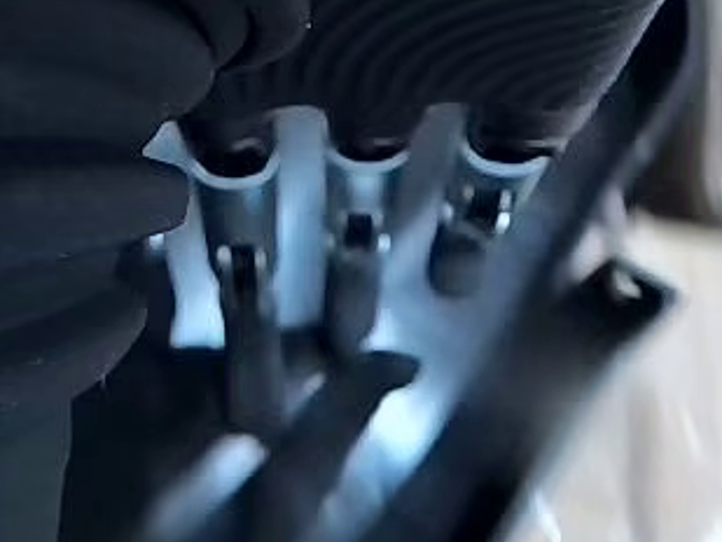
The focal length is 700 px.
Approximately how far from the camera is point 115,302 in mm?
64

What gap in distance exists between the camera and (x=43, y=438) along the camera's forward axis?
60 millimetres

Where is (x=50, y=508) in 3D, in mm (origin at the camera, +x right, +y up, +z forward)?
(-31, -24, 65)

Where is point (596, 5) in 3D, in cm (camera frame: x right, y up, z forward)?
(2.4, 2.7, 8.4)

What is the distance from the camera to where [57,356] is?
2.24 inches

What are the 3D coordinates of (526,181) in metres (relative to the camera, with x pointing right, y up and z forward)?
(0.029, 0.015, 0.137)

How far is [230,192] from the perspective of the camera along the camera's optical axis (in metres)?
0.127

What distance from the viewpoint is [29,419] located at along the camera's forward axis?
0.057 meters

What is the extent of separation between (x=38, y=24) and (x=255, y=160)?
3.12 inches

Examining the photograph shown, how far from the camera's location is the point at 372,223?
0.489 ft

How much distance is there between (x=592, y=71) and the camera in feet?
0.325

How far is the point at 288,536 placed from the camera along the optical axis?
0.150 metres

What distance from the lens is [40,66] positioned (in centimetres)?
4.8
